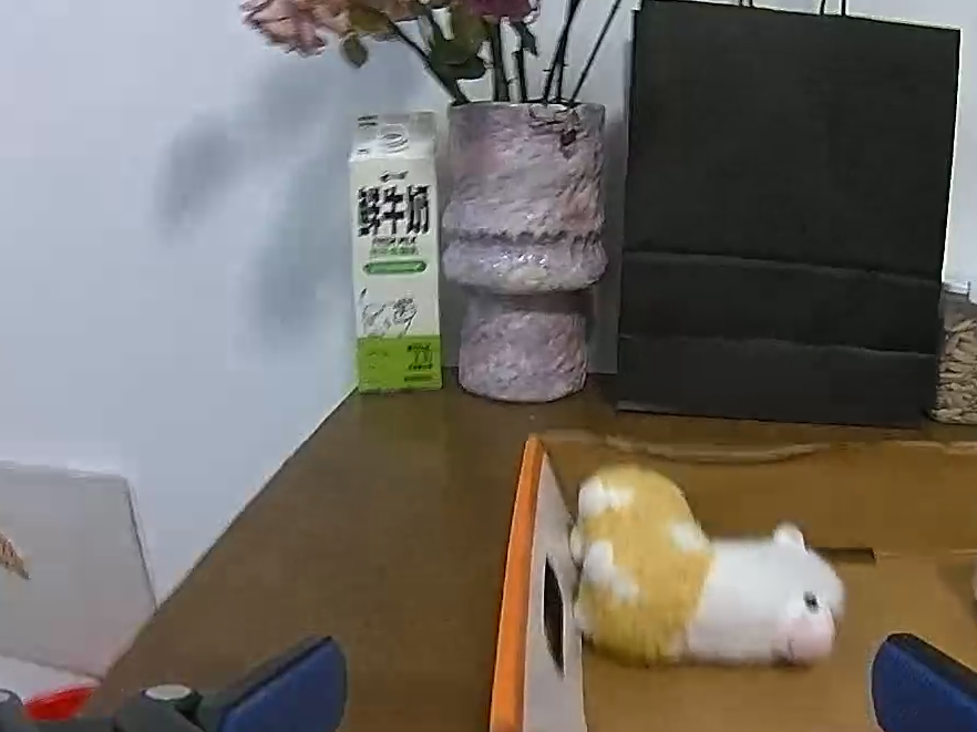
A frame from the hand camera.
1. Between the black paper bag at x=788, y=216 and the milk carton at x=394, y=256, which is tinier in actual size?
milk carton
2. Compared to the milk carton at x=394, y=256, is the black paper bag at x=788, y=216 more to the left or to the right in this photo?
right
